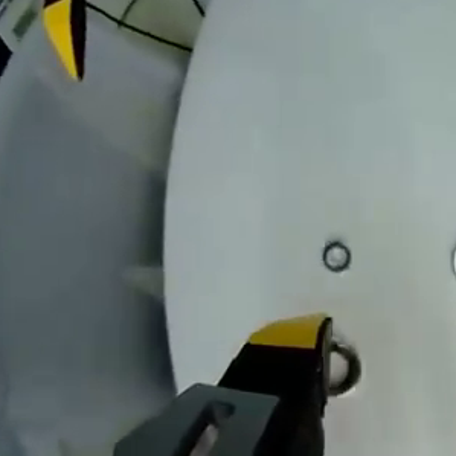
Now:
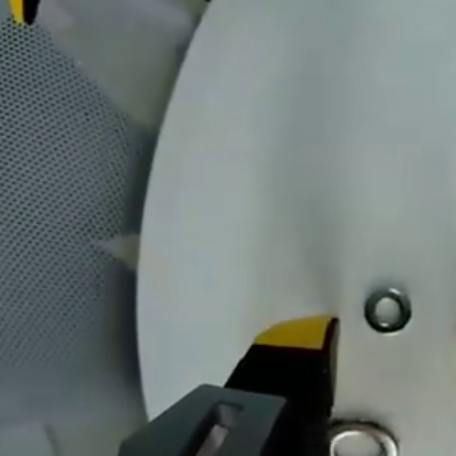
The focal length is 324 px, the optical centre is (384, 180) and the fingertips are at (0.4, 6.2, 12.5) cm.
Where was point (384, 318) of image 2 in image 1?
[334, 259]
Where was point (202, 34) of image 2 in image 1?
[190, 85]
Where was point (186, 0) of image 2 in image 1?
[172, 53]
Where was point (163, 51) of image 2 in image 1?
[157, 99]
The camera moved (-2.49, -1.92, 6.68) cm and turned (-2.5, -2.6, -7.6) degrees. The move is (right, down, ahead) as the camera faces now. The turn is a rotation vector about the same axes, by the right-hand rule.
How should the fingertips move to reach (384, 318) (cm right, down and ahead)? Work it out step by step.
Same point in image 1: (334, 259)
Lens distortion: small
With the camera's turn undone = (334, 259) rotated by (2.5, 2.6, 7.6) degrees = (340, 238)
Disparity in y = 238 - 318 = -80 px
Pixels from centre = 238 - 180 = 58 px
Depth = (focal length * move down - pixels from centre * move ahead) / disparity = (324 * (-1.92) - 58 * 6.68) / (-80) = (-622.08 - 387.44) / (-80) = -1009.52 / (-80) = 12.6 cm
Right of the camera: about 0.0 cm
Down from the camera: about 5.7 cm
From the fingertips = (right, down, depth) - fingertips = (0.0, 5.7, 12.6) - (0.4, 6.2, 12.5) = (-0.4, -0.5, 0.1) cm
Between the fingers? yes
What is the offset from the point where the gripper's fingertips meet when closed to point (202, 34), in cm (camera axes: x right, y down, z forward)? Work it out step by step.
Same point in image 1: (190, 85)
Lens distortion: too large to triangulate
Depth: about 17.8 cm
Right of the camera: about -12.3 cm
Down from the camera: about -9.9 cm
From the fingertips = (right, down, depth) - fingertips = (-12.3, -9.9, 17.8) - (0.4, 6.2, 12.5) = (-12.7, -16.1, 5.3) cm
Between the fingers? no
